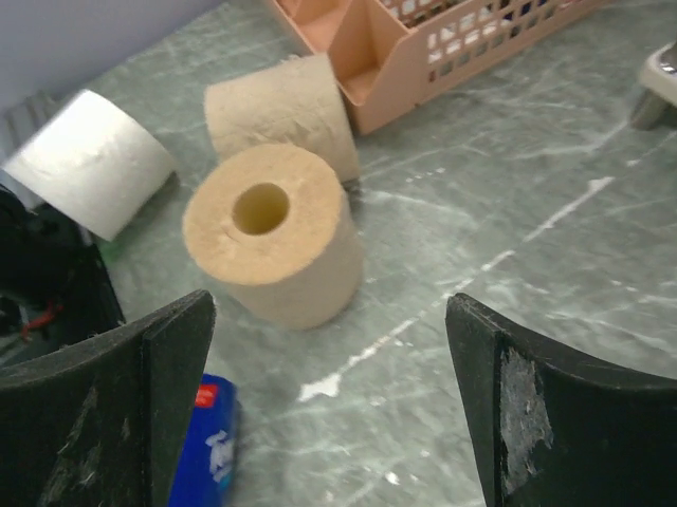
To pick up the tan roll located at <264, 206>, how wide is it across, in cm? A rough figure will do.

I'd put it at 10cm.

depth from camera for the orange organizer
Measure in cm. A rough figure will do.

Depth: 36cm.

Figure out the length of the tan roll located at <264, 206>. Measure in cm. A rough figure will do.

I'd say 14cm.

What's the camera's distance to the tan roll located at <264, 206>, in cm? A rough figure will do.

Estimated at 30cm.

